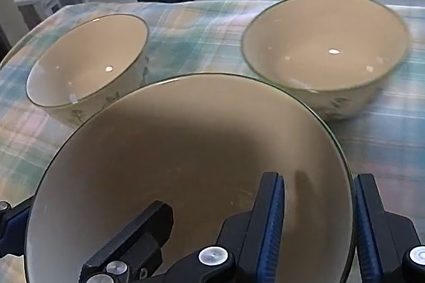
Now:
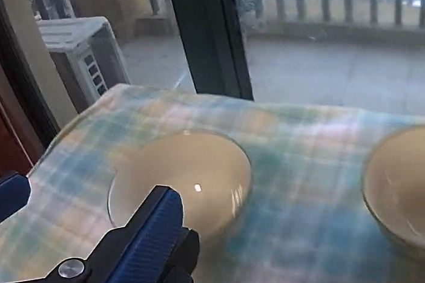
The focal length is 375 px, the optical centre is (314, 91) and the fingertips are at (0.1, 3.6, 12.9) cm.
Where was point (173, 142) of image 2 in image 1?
[92, 27]
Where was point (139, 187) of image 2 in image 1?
[59, 68]
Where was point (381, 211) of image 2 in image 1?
[264, 68]
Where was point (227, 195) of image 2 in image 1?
[126, 65]
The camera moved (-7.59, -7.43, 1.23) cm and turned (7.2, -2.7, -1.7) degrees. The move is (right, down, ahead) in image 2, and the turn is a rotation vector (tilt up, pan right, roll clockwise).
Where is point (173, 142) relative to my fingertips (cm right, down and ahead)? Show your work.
In image 1: (92, 27)
Lens distortion: too large to triangulate
Estimated depth ≈ 32.2 cm
Right of the camera ≈ -12.9 cm
Down from the camera ≈ 4.7 cm
From the fingertips = (right, down, depth) - fingertips = (-12.9, 4.7, 32.2) - (0.1, 3.6, 12.9) = (-13.0, 1.1, 19.3) cm
Would the fingertips close on that exact spot? no
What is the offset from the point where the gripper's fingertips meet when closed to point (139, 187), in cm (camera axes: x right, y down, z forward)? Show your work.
In image 1: (59, 68)
Lens distortion: too large to triangulate
Estimated depth ≈ 29.3 cm
Right of the camera ≈ -15.2 cm
Down from the camera ≈ 8.4 cm
From the fingertips = (right, down, depth) - fingertips = (-15.2, 8.4, 29.3) - (0.1, 3.6, 12.9) = (-15.3, 4.8, 16.4) cm
Would the fingertips close on that exact spot? no
